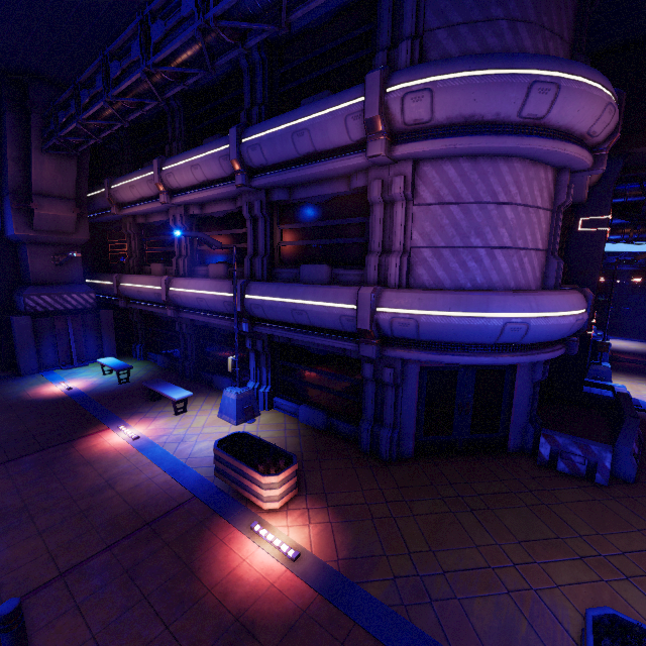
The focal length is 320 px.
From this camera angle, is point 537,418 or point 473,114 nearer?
point 473,114

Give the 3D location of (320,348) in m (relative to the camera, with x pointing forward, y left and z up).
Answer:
(10.34, 0.08, -0.82)

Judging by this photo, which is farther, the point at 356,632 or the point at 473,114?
the point at 473,114

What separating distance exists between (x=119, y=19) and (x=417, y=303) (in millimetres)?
12651

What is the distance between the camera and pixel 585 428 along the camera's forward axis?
1084cm

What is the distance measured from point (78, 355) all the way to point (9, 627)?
51.7ft

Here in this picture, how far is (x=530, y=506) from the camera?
720 centimetres

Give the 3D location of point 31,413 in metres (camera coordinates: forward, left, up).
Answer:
(11.31, 10.20, -3.16)

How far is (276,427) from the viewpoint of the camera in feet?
34.7

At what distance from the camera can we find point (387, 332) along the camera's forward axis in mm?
7734

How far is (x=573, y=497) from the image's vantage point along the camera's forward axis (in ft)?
24.7

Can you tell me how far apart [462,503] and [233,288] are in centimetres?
868

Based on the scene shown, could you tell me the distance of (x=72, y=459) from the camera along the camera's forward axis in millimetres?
8656

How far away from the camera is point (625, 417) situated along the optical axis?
392 inches

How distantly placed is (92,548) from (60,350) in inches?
541

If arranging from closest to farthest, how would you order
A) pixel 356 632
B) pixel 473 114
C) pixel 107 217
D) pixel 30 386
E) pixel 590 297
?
1. pixel 356 632
2. pixel 473 114
3. pixel 590 297
4. pixel 30 386
5. pixel 107 217

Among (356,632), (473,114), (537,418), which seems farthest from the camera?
(537,418)

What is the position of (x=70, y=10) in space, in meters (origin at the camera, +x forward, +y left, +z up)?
(9.72, 7.61, 9.40)

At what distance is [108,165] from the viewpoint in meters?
18.6

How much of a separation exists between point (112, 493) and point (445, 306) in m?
8.64

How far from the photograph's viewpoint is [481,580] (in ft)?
17.9

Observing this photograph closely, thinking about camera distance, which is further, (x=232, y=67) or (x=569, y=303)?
(x=232, y=67)

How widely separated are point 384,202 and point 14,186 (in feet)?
55.4
